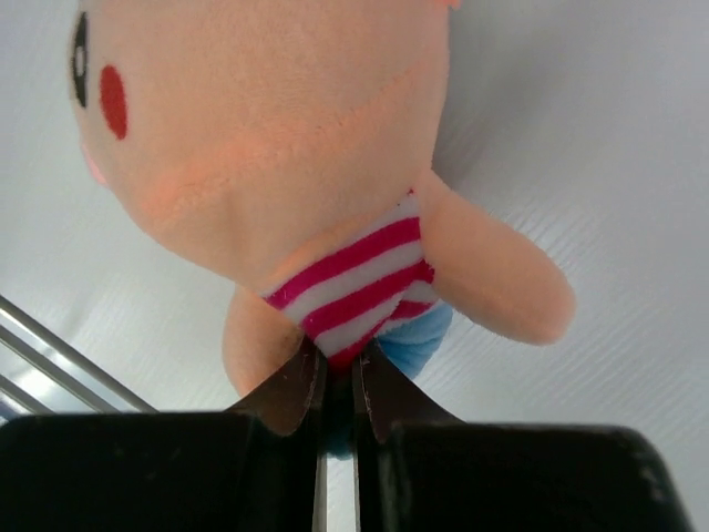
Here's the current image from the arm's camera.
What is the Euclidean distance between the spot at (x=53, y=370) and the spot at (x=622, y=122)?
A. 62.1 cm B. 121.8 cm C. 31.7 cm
C. 31.7 cm
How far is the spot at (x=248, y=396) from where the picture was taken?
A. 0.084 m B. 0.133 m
A. 0.084 m
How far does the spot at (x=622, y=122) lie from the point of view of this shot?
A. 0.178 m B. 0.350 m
A. 0.178 m
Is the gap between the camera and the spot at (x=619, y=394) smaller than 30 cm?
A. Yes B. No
A. Yes
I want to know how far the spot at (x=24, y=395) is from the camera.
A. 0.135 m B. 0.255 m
B. 0.255 m
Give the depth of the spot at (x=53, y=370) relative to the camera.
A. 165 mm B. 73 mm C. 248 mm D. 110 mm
C. 248 mm
